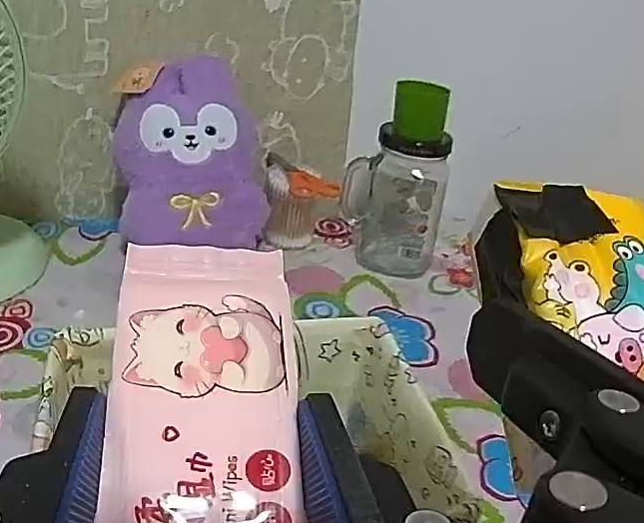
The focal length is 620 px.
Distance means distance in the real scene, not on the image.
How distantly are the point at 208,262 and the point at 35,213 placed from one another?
0.570 meters

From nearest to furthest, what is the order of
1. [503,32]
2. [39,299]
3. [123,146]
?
[39,299]
[123,146]
[503,32]

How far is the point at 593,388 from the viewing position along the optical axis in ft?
0.318

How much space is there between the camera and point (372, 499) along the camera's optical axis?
0.085 m

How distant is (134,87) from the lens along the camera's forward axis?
0.553m

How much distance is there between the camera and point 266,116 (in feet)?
2.135

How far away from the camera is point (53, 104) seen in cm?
58.0

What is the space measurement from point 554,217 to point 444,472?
17.8 cm

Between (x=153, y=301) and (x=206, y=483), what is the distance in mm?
44

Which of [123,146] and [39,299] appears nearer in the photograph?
[39,299]

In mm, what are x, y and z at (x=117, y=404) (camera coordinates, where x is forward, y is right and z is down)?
(113, -39, 28)

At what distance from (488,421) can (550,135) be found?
0.454m

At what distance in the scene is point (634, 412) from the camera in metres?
0.080

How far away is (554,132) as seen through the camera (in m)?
0.755

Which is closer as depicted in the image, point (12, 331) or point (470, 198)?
point (12, 331)

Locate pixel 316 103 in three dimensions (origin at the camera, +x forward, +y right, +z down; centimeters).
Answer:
(65.8, -0.3, -17.2)

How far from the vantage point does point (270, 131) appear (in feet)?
2.166

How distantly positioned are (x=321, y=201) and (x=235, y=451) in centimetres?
53.5

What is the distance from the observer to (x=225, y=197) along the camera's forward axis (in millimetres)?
548

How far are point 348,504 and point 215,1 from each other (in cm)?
58.4

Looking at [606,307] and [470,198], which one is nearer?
[606,307]

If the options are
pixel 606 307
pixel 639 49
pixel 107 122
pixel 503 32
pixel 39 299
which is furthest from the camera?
pixel 639 49

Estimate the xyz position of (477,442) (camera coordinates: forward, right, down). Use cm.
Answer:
(42.1, 11.6, 12.8)
